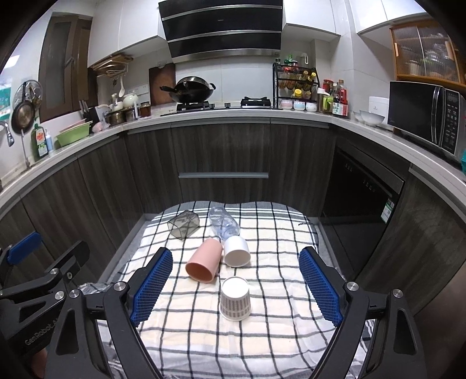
Hey, could you tell me where the dishwasher sits relative to the gripper camera? Give me x, y, z in inches, with the axes defined as x right, y down, z forward.
Answer: 22.8, -1.5, 26.0
